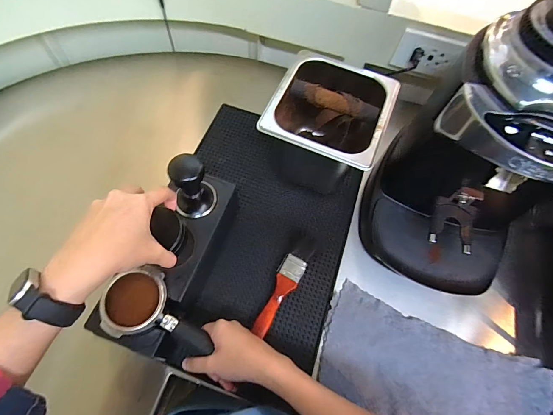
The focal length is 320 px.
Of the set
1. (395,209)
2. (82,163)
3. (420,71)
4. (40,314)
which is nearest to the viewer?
(40,314)

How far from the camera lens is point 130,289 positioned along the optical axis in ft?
1.19

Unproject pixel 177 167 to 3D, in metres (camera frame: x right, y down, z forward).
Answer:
(-0.117, -0.047, 0.371)

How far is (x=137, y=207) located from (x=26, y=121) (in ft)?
2.00

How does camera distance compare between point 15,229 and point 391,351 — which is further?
point 15,229

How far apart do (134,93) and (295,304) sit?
66.1 centimetres

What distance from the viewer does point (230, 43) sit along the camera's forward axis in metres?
0.70

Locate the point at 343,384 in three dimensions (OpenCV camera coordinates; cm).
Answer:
(8.8, 23.3, 43.3)

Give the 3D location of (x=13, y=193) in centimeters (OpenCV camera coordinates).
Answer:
(-59.0, -3.0, 70.0)

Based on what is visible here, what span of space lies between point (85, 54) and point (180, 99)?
226mm

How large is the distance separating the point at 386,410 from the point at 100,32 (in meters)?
0.83

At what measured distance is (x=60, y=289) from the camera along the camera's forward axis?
9.26 inches

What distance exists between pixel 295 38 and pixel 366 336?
573 mm

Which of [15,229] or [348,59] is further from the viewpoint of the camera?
[15,229]

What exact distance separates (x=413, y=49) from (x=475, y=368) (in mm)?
509

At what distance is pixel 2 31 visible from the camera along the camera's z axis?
565 mm

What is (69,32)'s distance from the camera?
2.075 ft

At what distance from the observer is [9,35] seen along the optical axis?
576 mm

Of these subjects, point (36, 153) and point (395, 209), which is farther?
point (36, 153)

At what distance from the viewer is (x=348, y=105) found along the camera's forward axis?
0.46 meters

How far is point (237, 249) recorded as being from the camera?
0.51 metres

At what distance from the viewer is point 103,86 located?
2.489ft

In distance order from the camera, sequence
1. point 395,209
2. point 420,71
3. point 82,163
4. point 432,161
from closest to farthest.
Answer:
point 432,161
point 395,209
point 420,71
point 82,163
